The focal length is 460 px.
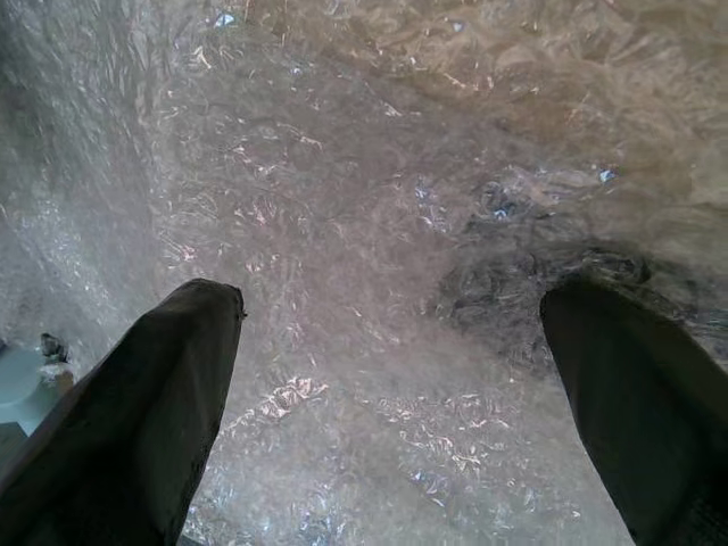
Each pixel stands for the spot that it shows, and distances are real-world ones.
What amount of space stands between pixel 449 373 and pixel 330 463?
0.06 meters

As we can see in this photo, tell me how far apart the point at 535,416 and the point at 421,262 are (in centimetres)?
4.7

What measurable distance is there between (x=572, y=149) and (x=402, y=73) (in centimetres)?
3.3

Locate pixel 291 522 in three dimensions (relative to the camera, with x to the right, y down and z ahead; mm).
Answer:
(-27, 100, 177)

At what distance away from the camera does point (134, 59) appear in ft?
0.38

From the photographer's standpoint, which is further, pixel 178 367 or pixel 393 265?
pixel 393 265

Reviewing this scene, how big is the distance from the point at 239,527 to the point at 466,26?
20.0 cm

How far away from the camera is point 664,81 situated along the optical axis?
6.8cm

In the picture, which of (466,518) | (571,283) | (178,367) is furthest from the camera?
(466,518)

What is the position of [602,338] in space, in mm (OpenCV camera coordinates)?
(44, 13, 83)

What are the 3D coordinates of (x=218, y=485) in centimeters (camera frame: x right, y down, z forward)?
(-5.8, 9.0, 18.7)

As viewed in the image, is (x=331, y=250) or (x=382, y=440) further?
(x=382, y=440)

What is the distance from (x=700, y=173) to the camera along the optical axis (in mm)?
72

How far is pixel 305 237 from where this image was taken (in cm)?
11.3

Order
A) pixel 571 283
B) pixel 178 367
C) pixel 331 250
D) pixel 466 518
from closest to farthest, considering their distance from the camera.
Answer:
pixel 178 367 → pixel 571 283 → pixel 331 250 → pixel 466 518

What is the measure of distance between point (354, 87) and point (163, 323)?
0.182 ft

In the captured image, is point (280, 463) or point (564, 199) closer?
point (564, 199)

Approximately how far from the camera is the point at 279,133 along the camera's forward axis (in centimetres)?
10.3

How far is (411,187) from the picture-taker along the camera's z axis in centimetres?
9.6

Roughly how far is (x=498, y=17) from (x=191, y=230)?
96 mm

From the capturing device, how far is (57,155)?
0.570 feet

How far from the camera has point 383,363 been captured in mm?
125

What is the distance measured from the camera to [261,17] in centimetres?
9.2
